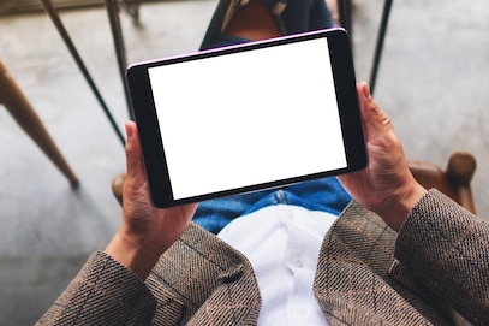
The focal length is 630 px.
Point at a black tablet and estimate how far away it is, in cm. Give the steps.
Pixel: (248, 116)
Endpoints: (139, 137), (356, 96)
Apparent size = sqrt((356 - 139)^2 + (137 - 96)^2) = 221 px
Real size ≈ 22.6 cm
Depth = focal length * real size / apparent size = 630 * 22.6 / 221 = 64.4 cm
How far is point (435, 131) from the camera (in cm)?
119.2
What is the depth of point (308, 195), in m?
0.76
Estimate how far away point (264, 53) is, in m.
0.64
